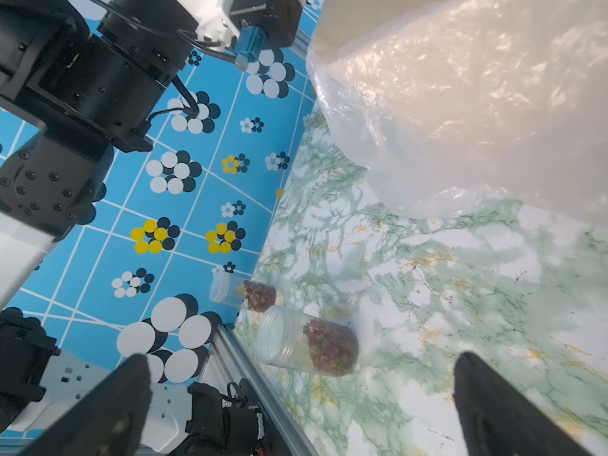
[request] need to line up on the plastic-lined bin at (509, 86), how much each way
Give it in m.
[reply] Translate 0.072 m to the right and 0.070 m up.
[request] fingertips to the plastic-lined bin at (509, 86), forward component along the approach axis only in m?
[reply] 0.049 m or so.
